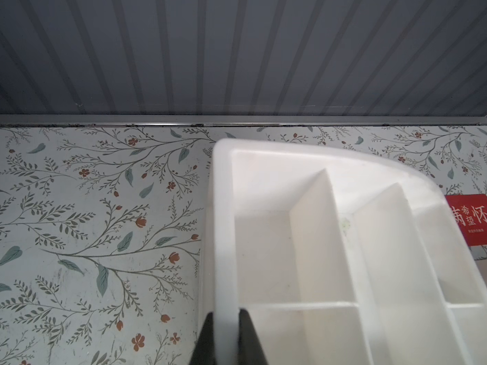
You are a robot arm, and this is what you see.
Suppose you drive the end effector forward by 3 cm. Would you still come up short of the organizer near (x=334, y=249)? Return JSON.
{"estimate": true}
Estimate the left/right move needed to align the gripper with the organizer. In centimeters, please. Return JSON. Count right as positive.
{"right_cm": 6.8}
